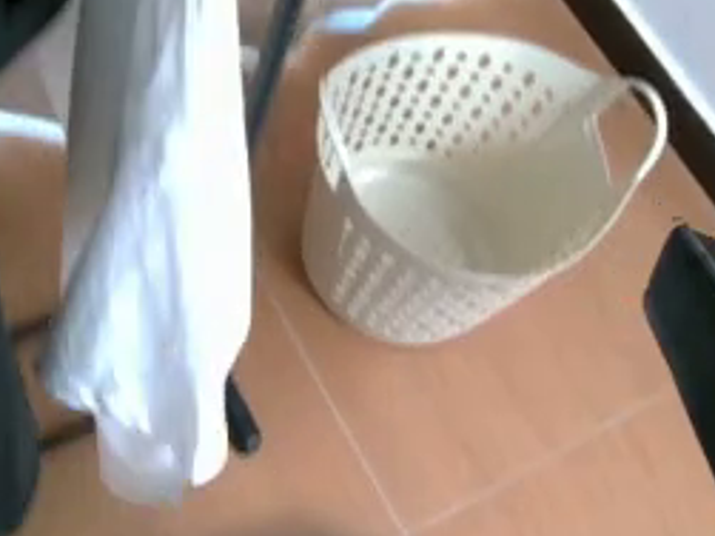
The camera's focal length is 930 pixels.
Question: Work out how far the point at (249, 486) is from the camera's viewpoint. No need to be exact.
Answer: 1.3m

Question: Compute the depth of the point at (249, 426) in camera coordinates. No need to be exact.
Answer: 1.3m

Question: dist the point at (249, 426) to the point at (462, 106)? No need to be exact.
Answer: 0.6m

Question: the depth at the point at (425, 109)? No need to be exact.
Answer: 1.4m

